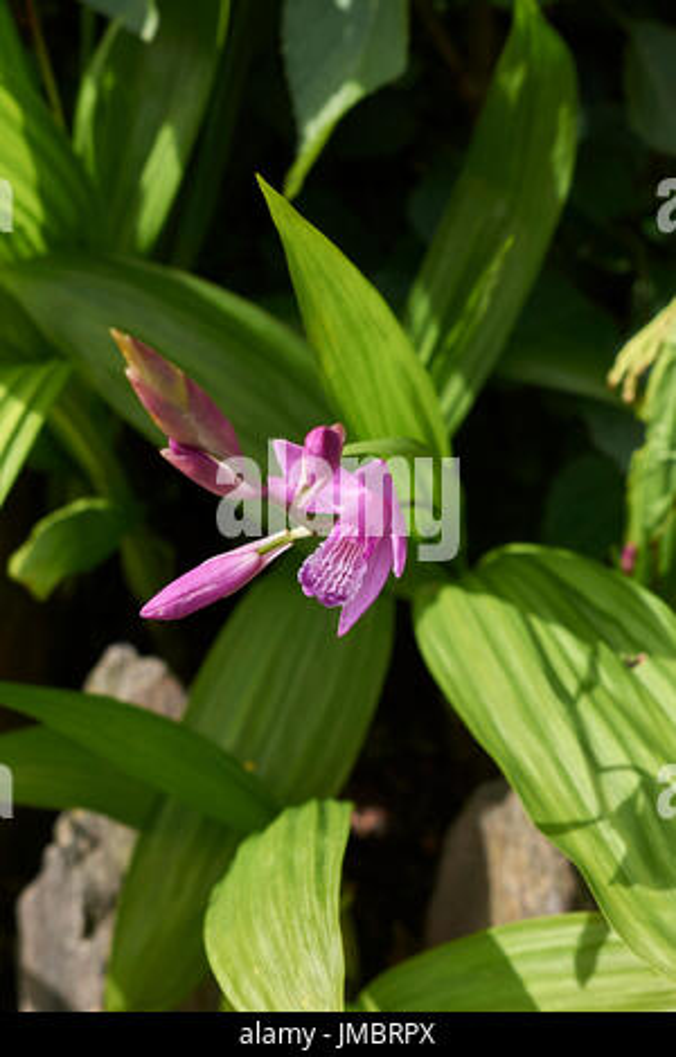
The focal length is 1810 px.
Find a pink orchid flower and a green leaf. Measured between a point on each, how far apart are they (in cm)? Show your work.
Pink orchid flower: pixel (294, 490), depth ≈ 47.9 cm
Green leaf: pixel (271, 735), depth ≈ 68.2 cm
Offset across the image ≈ 8.9 cm
Depth offset = 68.2 - 47.9 = 20.3 cm
Straight-line distance = sqrt(offset across the image^2 + depth offset^2) = sqrt(8.9^2 + 20.3^2) = 22.2 cm
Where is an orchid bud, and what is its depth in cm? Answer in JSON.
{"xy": [176, 402], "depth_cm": 46.8}
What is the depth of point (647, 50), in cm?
75.1
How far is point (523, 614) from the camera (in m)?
0.62
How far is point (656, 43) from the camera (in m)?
0.75
